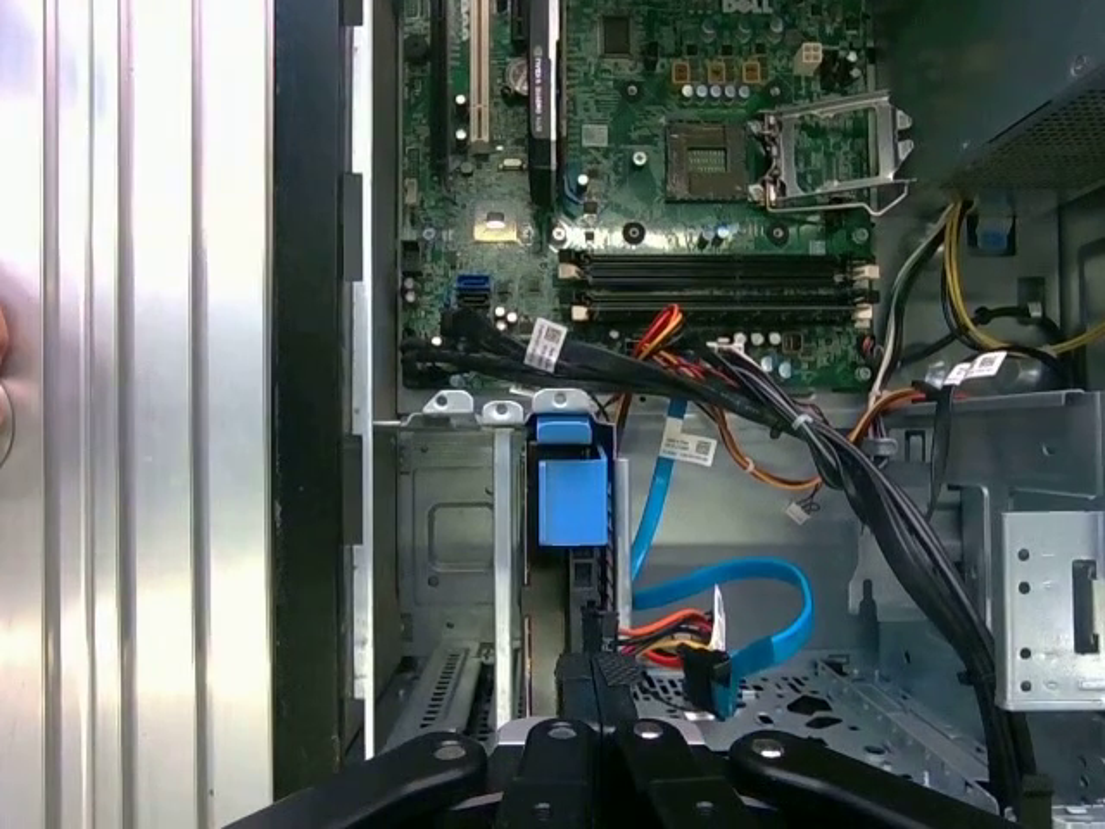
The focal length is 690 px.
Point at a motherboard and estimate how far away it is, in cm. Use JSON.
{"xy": [618, 159], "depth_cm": 35.5}
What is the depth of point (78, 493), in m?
0.366
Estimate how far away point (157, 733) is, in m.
0.364
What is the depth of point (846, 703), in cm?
31.8
